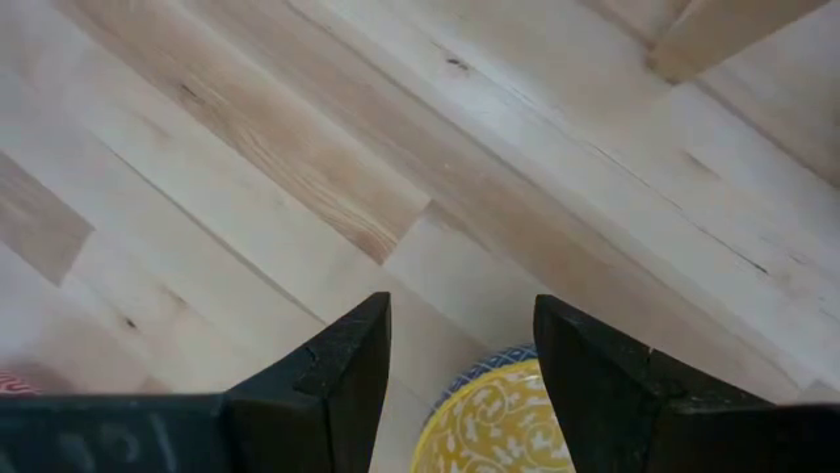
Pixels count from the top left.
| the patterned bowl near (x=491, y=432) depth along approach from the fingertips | 0.067 m |
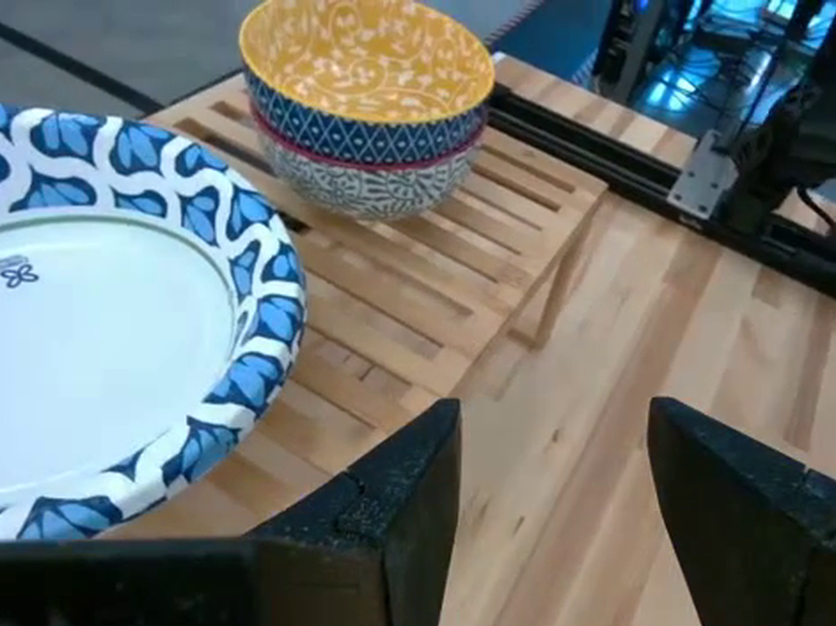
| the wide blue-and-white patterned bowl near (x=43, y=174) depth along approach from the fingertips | 0.145 m |
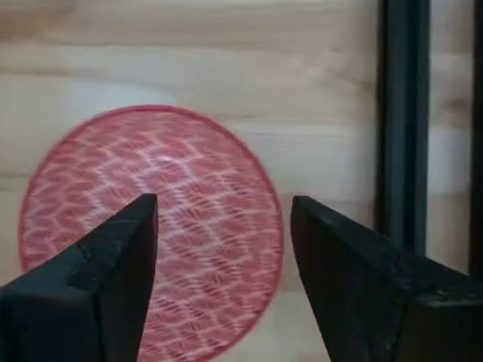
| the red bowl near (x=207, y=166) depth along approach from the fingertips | 0.124 m |
